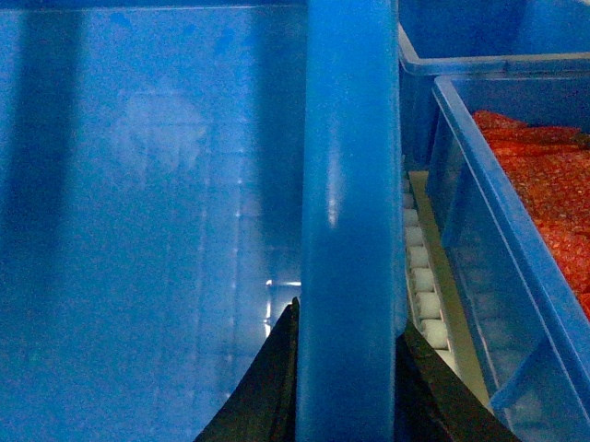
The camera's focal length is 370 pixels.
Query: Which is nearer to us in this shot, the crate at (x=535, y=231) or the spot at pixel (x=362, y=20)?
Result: spot at pixel (x=362, y=20)
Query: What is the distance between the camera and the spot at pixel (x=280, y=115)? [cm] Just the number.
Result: 23.8
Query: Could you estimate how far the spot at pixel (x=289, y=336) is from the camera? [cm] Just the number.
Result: 8.2
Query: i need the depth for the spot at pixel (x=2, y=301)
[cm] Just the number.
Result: 21.2
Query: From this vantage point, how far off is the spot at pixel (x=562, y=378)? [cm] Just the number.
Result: 21.0
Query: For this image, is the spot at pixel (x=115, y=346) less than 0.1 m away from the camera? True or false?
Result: False
